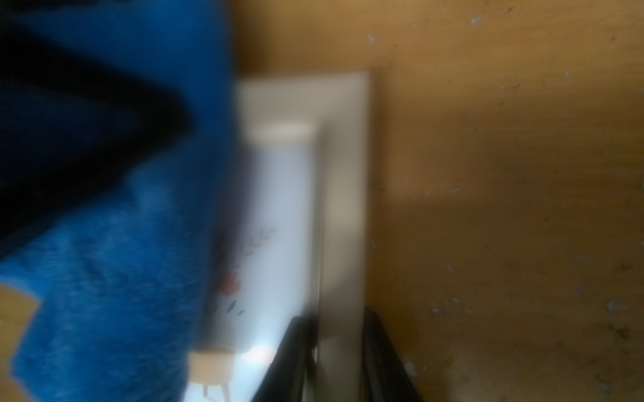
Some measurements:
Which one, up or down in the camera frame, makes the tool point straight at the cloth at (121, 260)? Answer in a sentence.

In the wrist camera image, pointing straight at the cloth at (121, 260) requires the gripper to move up.

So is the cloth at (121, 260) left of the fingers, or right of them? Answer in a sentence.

With respect to the fingers, the cloth at (121, 260) is located on the left.

